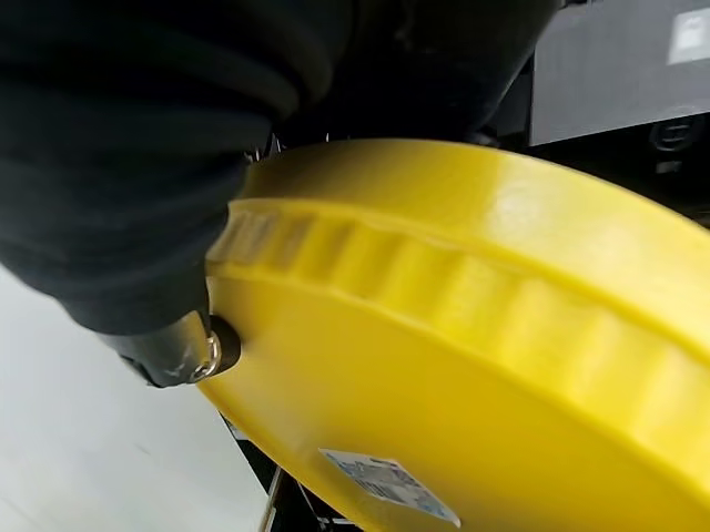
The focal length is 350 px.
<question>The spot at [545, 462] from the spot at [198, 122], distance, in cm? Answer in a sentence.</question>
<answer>In the real scene, the spot at [545, 462] and the spot at [198, 122] are separated by 15.1 centimetres, point to point.</answer>
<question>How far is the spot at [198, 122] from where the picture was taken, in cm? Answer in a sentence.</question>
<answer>In this image, the depth of the spot at [198, 122] is roughly 5.0 centimetres.</answer>
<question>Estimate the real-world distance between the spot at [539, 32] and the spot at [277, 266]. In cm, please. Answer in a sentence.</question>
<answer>The direct distance between the spot at [539, 32] and the spot at [277, 266] works out to 6.8 centimetres.</answer>
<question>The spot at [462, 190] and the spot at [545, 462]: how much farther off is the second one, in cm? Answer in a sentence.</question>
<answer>Seen from the camera, the spot at [545, 462] lies further off than the spot at [462, 190] by about 6.3 centimetres.</answer>
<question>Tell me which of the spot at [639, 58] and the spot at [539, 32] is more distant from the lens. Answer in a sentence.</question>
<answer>From the camera's viewpoint, the farther of the spot at [639, 58] and the spot at [539, 32] is the spot at [639, 58].</answer>
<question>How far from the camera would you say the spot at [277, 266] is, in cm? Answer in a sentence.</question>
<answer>The depth of the spot at [277, 266] is 7.4 centimetres.</answer>
